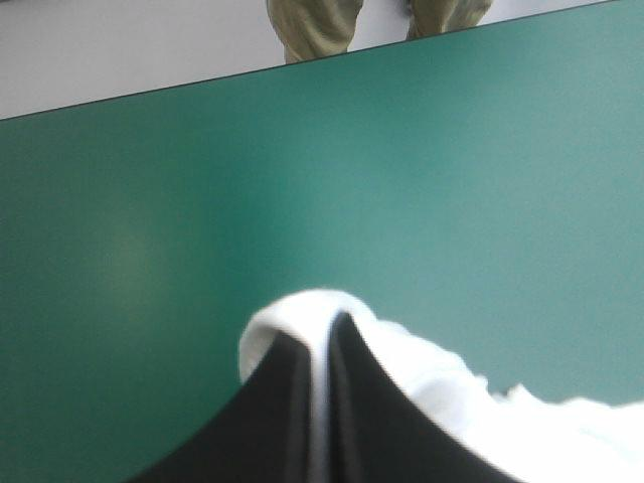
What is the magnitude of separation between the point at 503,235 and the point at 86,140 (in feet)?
1.084

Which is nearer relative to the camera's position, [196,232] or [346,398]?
[346,398]

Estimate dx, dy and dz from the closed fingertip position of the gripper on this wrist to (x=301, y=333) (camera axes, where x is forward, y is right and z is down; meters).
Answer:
(-0.018, -0.005, -0.007)

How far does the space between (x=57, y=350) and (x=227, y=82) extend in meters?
0.242

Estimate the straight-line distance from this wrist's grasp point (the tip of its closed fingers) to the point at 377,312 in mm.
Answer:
203

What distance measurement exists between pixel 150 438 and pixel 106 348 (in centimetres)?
6.6

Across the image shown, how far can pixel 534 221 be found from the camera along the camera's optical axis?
0.336m

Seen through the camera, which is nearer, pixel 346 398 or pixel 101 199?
pixel 346 398

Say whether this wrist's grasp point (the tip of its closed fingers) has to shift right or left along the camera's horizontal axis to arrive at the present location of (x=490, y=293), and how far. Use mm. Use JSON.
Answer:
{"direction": "right", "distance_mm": 108}

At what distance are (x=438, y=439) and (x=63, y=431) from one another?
0.305 meters

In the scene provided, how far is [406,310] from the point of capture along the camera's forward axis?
0.316 metres

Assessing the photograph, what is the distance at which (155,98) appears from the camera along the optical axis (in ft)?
1.389

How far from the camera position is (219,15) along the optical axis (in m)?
1.601

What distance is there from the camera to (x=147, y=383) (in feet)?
1.020

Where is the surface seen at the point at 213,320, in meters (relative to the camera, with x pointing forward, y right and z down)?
(0.326, -0.068, 0.068)

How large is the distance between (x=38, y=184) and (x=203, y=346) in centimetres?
19.5

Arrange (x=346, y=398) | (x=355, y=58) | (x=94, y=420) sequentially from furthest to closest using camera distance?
(x=355, y=58), (x=94, y=420), (x=346, y=398)

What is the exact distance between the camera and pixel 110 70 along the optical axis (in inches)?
60.97

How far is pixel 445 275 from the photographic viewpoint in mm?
325

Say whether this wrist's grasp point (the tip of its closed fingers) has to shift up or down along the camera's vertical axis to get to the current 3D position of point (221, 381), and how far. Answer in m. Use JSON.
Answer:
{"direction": "down", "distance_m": 0.070}

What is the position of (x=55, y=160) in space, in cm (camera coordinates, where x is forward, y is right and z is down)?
(40.2, -20.9, -4.5)

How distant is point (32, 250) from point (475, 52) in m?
0.374

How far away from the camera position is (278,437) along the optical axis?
6.9 cm

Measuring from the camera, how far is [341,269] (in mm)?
334

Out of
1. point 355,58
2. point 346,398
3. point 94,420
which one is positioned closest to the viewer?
point 346,398

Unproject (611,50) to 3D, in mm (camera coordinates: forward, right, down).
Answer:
(396, 231, -131)
